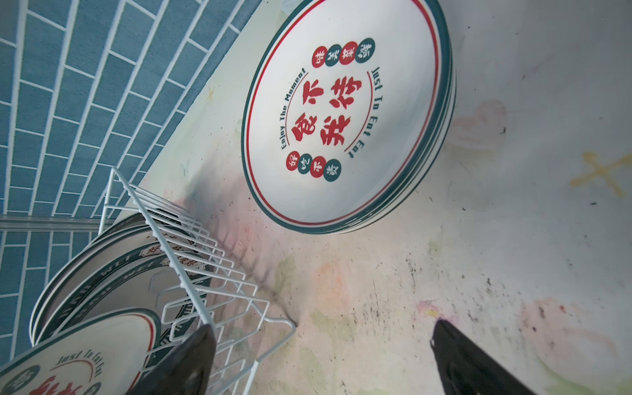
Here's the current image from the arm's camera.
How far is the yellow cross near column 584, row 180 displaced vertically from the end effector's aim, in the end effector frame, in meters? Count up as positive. +0.044
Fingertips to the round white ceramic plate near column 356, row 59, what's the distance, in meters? 0.187
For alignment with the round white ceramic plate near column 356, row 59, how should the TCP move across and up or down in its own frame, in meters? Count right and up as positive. +0.032, +0.106
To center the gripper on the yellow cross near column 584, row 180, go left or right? right
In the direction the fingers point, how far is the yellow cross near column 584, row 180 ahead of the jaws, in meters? 0.057
